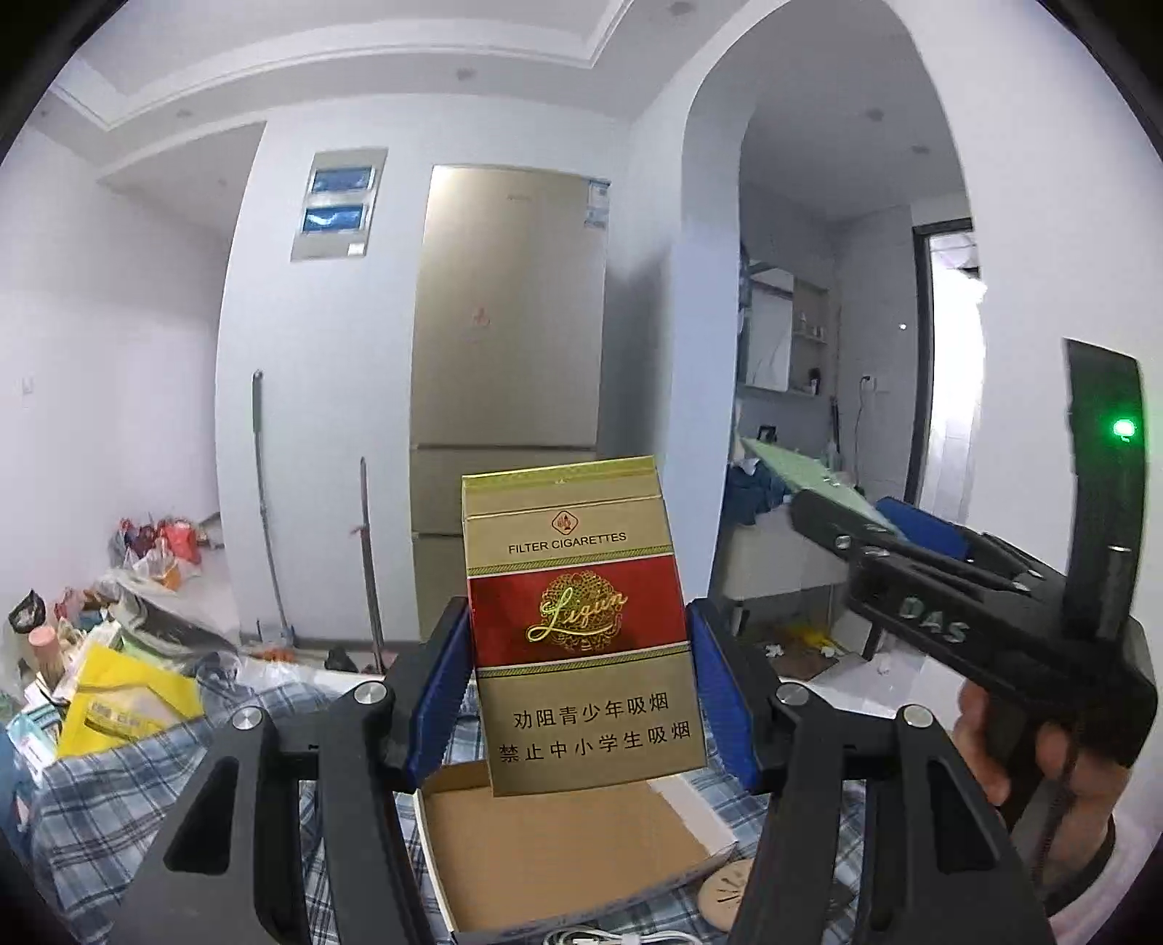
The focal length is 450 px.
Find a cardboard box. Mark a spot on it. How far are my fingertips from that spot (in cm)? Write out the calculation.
Where the fingertips would meet: pixel (580, 607), depth ~ 13.1 cm
Cardboard box: pixel (575, 595), depth ~ 11.1 cm
Forward = object depth - fingertip depth = 11.1 - 13.1 = -2.0 cm
Right of the fingertips ~ -0.1 cm
Down from the fingertips ~ -0.8 cm
Straight-line distance = sqrt(forward**2 + right**2 + down**2) = sqrt((-2.0)**2 + (-0.1)**2 + (-0.8)**2) = 2.2 cm
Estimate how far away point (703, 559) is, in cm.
155.5
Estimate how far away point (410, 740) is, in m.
0.065
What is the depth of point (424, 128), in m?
1.324
